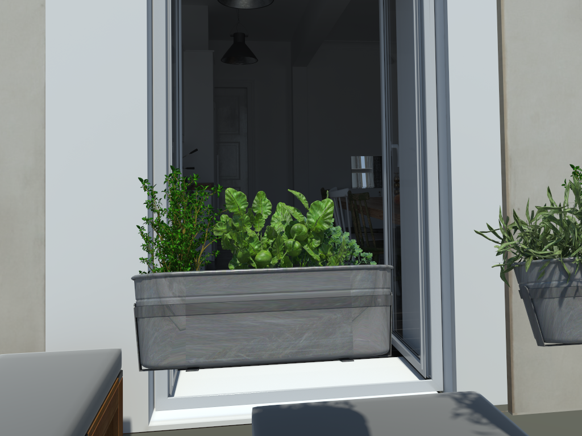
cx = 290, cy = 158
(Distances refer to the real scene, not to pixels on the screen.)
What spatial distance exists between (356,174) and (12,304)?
6684 mm

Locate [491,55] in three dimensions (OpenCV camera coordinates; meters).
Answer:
(0.83, -0.43, 2.09)

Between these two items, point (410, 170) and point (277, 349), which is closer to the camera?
point (277, 349)

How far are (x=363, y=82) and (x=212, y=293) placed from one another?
7612mm

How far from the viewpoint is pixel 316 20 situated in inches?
225

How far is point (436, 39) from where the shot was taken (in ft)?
7.14

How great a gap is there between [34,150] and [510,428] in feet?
5.44

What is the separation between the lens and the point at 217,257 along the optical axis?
19.1 feet

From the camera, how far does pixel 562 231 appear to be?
1002 mm

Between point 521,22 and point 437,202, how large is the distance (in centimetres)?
81

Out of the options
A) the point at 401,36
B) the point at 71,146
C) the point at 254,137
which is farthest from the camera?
the point at 401,36

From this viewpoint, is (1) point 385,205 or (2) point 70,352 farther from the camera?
(1) point 385,205

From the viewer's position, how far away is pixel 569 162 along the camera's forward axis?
2.01m

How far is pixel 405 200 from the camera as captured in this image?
12128 mm

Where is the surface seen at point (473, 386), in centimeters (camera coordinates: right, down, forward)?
(74, 92, 203)

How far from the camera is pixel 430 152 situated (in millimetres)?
2161

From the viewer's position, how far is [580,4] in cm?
204

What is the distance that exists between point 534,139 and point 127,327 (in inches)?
68.5

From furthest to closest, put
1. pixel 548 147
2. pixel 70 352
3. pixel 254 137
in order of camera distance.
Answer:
pixel 254 137
pixel 548 147
pixel 70 352

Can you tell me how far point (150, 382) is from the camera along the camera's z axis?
193 cm

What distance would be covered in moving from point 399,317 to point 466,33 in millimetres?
9570

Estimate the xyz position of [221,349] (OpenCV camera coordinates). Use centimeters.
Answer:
(-12, 32, 84)

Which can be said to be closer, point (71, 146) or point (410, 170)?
point (71, 146)
